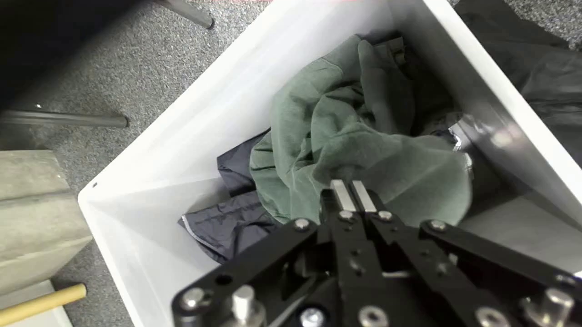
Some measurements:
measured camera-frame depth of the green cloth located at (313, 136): 43.4 cm
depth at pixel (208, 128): 52.9 cm
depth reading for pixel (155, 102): 143.8 cm
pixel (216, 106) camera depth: 47.3 cm
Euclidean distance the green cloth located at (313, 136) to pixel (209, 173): 41.2 cm
